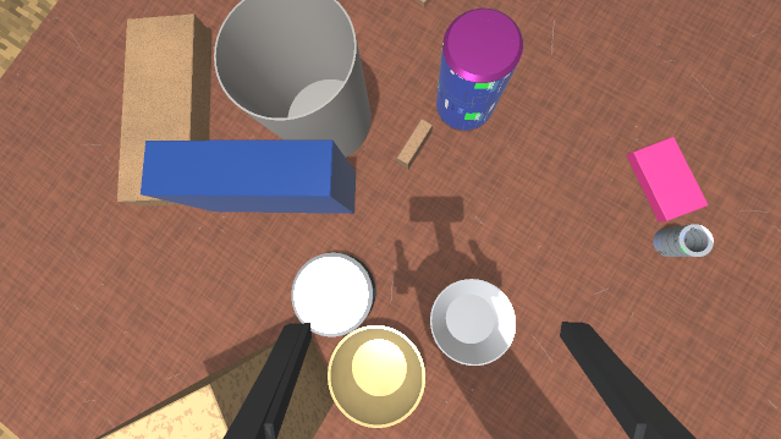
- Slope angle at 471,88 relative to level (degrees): 90
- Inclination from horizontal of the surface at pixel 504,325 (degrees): 50
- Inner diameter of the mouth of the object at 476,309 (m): 0.082
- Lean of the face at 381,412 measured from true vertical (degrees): 30
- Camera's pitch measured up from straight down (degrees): 7
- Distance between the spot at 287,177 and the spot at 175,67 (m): 0.232
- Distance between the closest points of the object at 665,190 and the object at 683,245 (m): 0.008
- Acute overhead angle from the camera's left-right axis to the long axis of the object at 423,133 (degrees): 58
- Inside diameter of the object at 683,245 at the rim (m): 0.022
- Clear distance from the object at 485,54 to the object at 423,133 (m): 0.017
